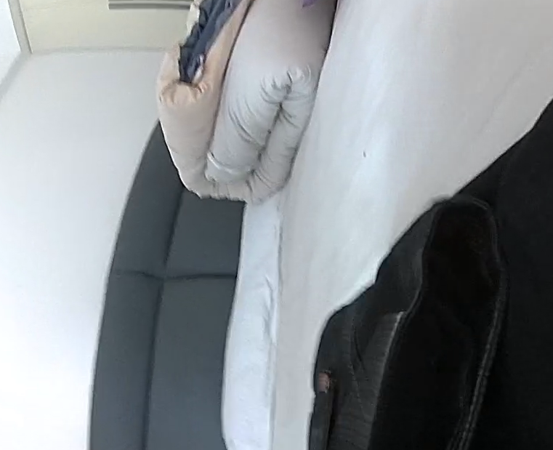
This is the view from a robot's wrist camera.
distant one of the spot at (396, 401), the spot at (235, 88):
spot at (235, 88)
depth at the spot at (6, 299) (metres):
2.0
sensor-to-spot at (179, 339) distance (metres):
1.8
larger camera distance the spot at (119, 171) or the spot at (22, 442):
spot at (119, 171)
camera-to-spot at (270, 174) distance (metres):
1.5
